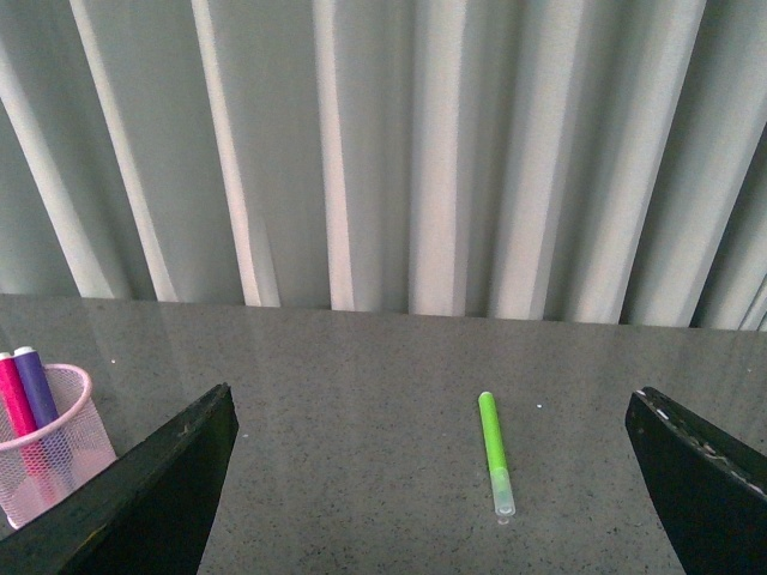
> Estimate how far the green marker sits to the left or right of the gripper tips. Answer in a sentence.
Compared with the fingertips, the green marker sits off to the side by 9.0 cm to the right.
> How far in front of the end effector tip, along its axis, is the green marker? Answer in a sentence.
Looking down the gripper's axis, the fingertips are behind the green marker by 22.6 cm.
> For alignment with the green marker, how much vertical motion in the tool frame does the gripper need? Answer in a sentence.
On the wrist cam picture, the green marker is away from where the fingers aim, vertically, by 26.0 cm down.
